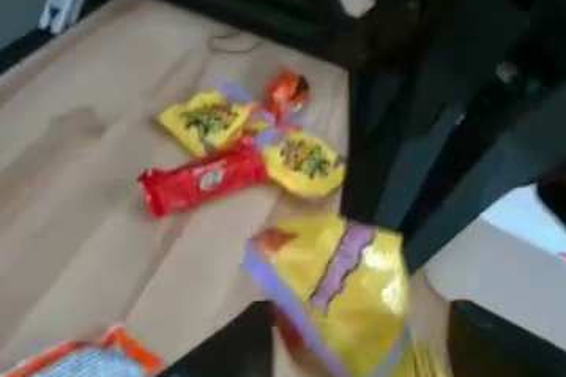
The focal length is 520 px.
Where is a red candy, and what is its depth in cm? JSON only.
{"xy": [224, 172], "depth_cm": 35.2}
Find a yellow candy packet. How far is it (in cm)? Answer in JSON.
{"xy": [204, 120], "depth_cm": 38.7}
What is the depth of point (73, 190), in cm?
33.4
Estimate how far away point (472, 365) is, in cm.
9.8
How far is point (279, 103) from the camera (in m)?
0.43
